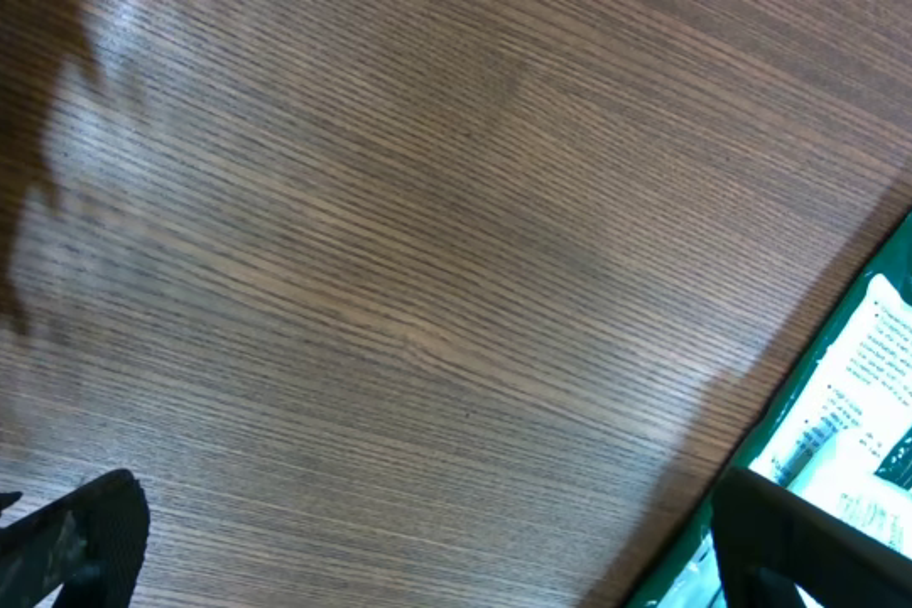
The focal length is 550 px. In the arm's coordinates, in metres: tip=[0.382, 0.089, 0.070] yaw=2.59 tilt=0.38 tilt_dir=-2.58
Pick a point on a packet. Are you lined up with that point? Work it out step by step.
Packet: pixel (904, 389)
Going straight down, the gripper lands at: (384, 379)
Error right in the picture: about 0.191 m
Error up in the picture: about -0.008 m
Picture right, in the arm's axes = (cos(yaw), sin(yaw)) = (cos(2.59), sin(2.59)) = (-0.852, 0.524)
Picture up, in the arm's axes = (-sin(yaw), cos(yaw)) = (-0.524, -0.852)
Move = error right * picture right + error up * picture up = 0.191 * (-0.852, 0.524) + (-0.008) * (-0.524, -0.852) = (-0.159, 0.107) m
Goal = tip + move = (0.382, 0.089) + (-0.159, 0.107) = (0.223, 0.196) m
Distance to move = sqrt((-0.159)^2 + 0.107^2) = 0.192 m
Lined up (within 0.02 m)? 0.192 >= 0.02, so no
